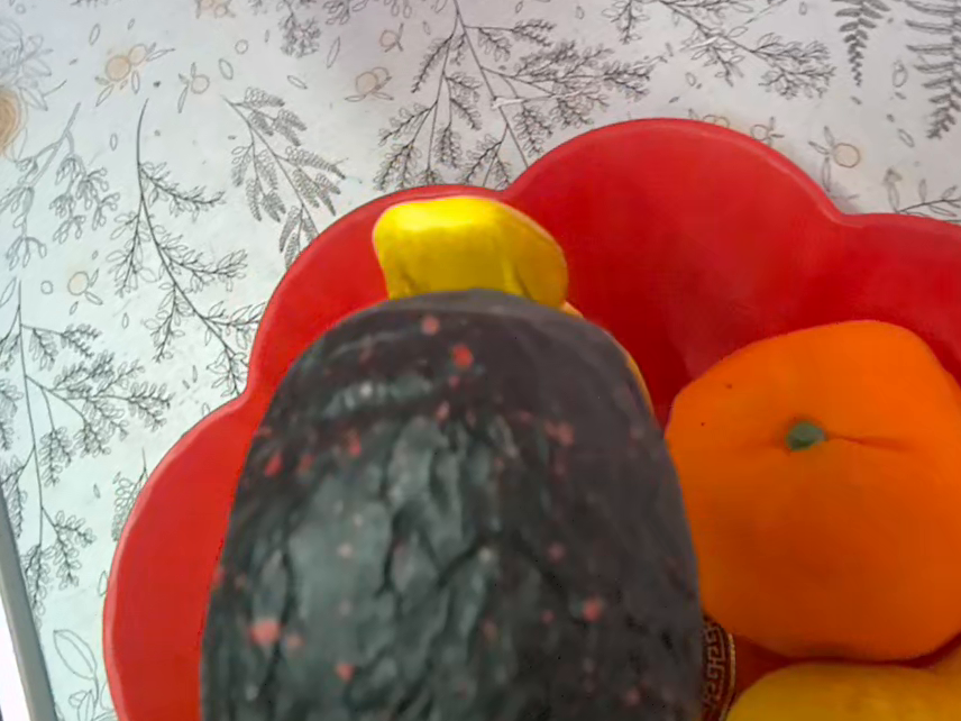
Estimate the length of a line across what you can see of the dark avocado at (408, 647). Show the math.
True span ≈ 4.6 cm
Edge pixels: (202, 647), (703, 647)
Apparent span = 703 − 202 = 501 px
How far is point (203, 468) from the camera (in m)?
0.204
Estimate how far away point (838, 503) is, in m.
0.151
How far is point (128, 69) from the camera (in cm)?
32.6
